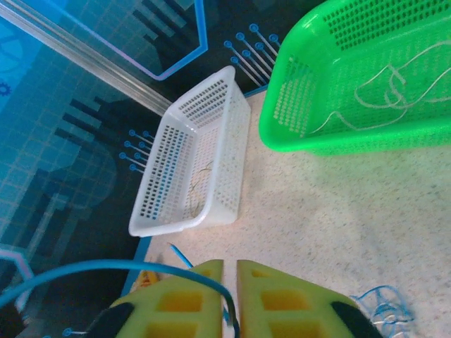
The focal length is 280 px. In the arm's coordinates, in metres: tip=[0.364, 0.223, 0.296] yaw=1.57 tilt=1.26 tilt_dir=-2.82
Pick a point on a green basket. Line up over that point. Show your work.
Green basket: at (361, 81)
Spot straight below the gripper: below the image
Offset right in the image ≈ 0.040 m
Offset up in the image ≈ 0.352 m
Image right, in the arm's axes = (cos(yaw), sin(yaw)) = (cos(1.57), sin(1.57)) = (0.001, 1.000)
Image up, in the arm's axes = (-sin(yaw), cos(yaw)) = (-1.000, 0.001)
Move = offset right · image right + offset up · image up = 0.040 · (0.001, 1.000) + 0.352 · (-1.000, 0.001) = (-0.352, 0.040) m
Target = tip + move = (0.364, 0.223) + (-0.352, 0.040) = (0.012, 0.263) m
Distance to move = √((-0.352)² + 0.040²) = 0.354 m
Already lined up (within 0.02 m)? 0.354 ≥ 0.02, so no
